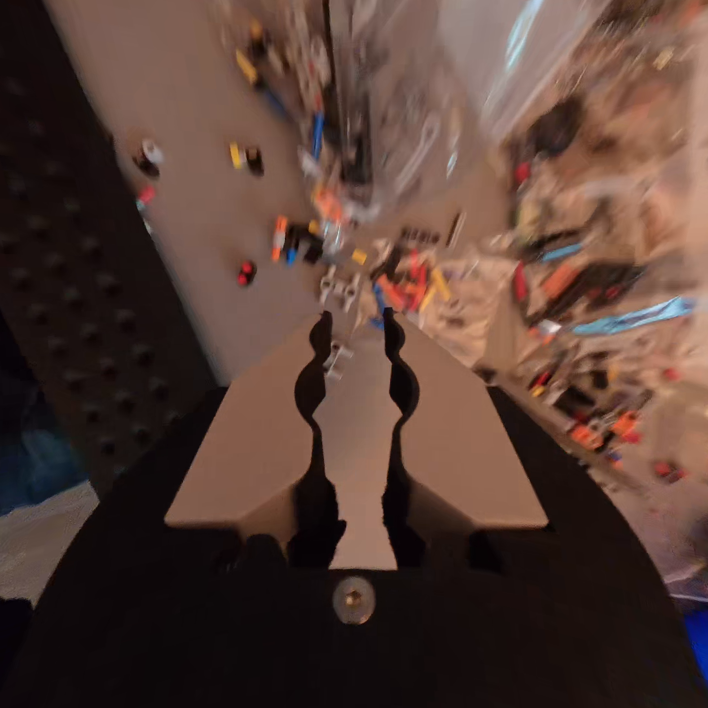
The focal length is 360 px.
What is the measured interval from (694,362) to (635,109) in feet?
0.49

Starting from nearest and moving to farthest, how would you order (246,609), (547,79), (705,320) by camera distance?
(246,609) < (547,79) < (705,320)

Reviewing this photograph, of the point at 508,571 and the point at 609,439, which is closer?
the point at 508,571

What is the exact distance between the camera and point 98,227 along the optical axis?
7.99 inches

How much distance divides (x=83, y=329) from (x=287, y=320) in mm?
116

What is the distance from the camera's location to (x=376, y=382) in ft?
0.79

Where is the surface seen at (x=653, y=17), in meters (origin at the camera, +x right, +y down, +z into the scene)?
(0.166, -0.186, 0.196)

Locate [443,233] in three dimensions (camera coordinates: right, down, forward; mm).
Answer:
(58, -77, 230)

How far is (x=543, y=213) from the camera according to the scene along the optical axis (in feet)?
0.71

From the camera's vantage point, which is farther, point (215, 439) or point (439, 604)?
point (215, 439)

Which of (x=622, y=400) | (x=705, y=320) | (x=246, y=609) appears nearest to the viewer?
(x=246, y=609)

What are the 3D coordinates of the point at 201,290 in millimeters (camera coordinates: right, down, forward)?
(-98, -41, 232)

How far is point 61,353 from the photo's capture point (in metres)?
0.21

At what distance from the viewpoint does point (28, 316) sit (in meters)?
0.21

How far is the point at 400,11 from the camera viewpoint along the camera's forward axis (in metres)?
0.16

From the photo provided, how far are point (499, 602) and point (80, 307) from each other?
24.6cm

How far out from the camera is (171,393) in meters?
0.21

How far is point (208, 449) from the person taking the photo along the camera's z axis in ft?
0.25

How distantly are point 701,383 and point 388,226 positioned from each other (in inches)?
9.01

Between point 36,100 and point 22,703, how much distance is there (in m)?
0.27

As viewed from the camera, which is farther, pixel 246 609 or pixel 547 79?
pixel 547 79

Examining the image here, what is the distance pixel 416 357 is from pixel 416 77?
5.37 inches

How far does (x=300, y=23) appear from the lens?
0.21 meters
